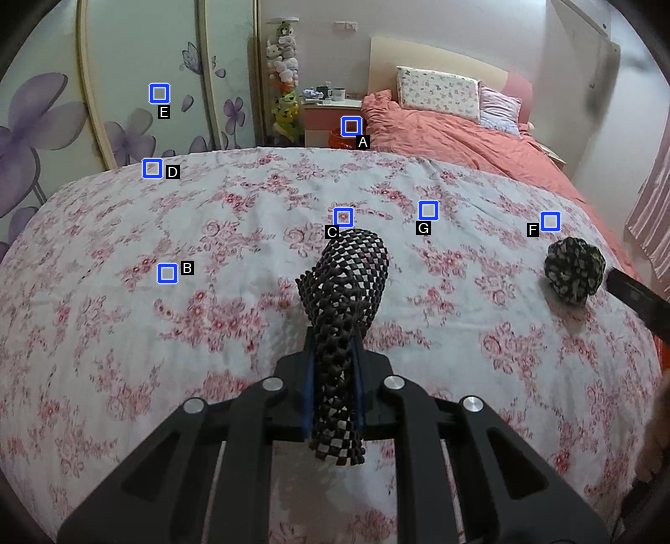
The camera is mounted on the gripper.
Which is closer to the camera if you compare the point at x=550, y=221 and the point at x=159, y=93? the point at x=550, y=221
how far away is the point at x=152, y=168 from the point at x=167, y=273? 25.4 centimetres
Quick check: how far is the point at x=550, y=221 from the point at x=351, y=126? 167.3 centimetres
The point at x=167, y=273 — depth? 17.1 centimetres
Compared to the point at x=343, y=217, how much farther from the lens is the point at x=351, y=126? 138.6 centimetres
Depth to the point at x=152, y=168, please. 29.9 centimetres
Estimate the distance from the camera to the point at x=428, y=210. 23.4 centimetres
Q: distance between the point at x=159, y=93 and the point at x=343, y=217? 111.6 centimetres
